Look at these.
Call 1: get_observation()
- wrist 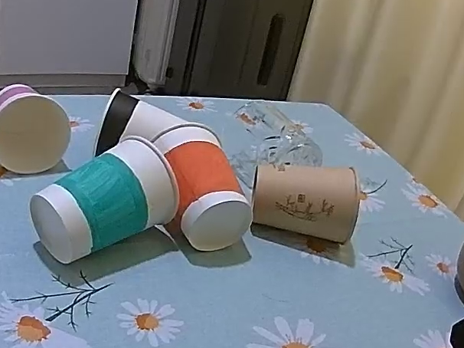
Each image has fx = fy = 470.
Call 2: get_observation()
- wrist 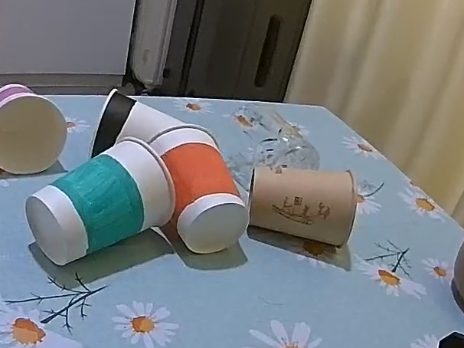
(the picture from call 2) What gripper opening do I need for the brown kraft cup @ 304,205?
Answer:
Maybe 5.9 cm.
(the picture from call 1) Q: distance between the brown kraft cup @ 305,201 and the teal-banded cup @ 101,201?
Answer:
Roughly 17.1 cm in a straight line.
